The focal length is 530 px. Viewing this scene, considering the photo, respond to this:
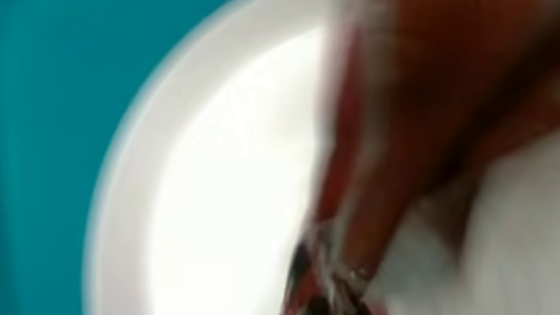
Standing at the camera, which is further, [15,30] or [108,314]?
[15,30]

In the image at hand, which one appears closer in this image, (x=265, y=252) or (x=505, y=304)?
(x=505, y=304)

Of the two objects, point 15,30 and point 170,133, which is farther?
point 15,30

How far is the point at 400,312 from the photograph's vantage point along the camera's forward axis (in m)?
0.150

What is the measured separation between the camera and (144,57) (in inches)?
7.52

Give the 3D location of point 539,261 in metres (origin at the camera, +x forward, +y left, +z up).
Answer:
(0.136, -0.069, -0.028)

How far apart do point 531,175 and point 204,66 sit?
0.324 feet

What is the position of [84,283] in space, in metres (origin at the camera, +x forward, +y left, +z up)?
(0.208, 0.072, -0.047)

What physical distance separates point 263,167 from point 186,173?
0.026 m

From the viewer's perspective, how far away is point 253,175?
0.166m

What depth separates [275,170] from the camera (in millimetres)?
163

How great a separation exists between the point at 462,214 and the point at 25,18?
17.9 centimetres

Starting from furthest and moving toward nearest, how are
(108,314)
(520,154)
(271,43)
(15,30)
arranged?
(15,30) → (108,314) → (271,43) → (520,154)

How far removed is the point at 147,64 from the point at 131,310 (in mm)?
83

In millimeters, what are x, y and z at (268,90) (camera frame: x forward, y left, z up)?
(162, 3, 20)

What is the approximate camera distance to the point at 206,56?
6.33 inches

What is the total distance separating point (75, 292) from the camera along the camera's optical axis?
209mm

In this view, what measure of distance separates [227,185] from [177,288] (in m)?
0.039

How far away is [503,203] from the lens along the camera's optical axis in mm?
138

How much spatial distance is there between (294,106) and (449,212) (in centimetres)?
5.5

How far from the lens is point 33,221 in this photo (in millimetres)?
217

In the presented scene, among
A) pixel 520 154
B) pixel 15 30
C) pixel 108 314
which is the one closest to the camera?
pixel 520 154

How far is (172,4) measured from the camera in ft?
0.608
